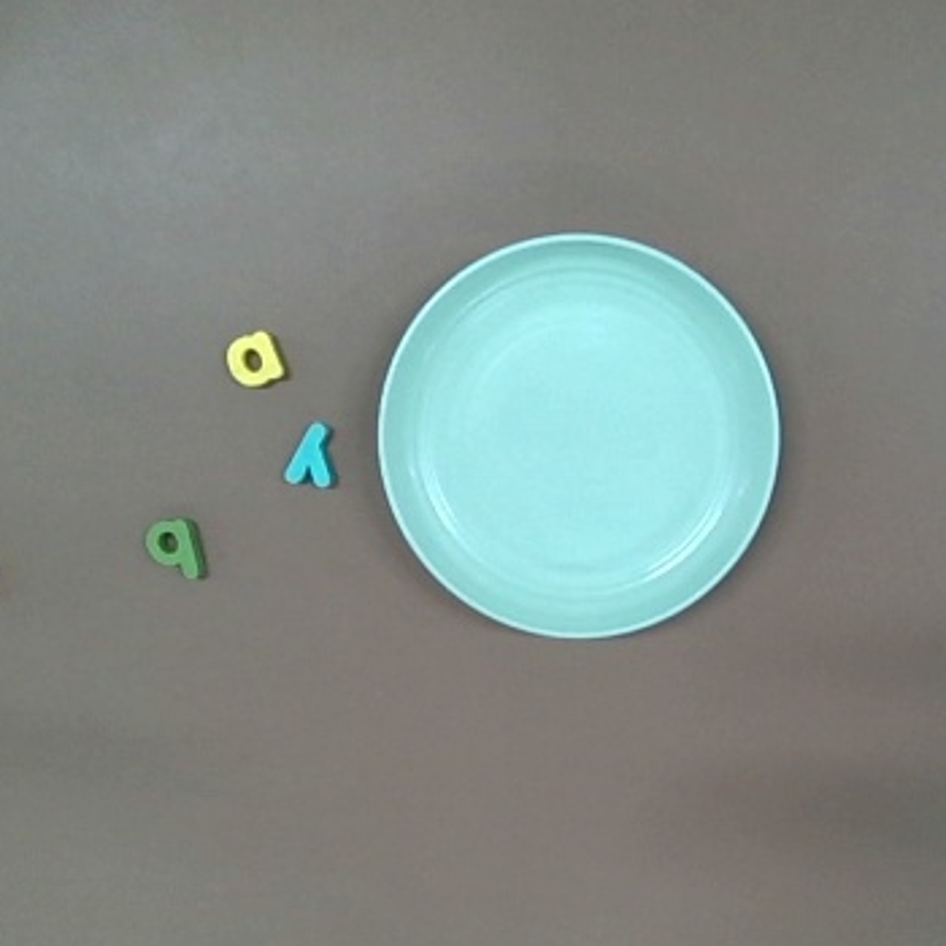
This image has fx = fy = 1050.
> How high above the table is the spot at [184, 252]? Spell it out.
zero inches
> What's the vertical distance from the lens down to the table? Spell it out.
twenty-two inches
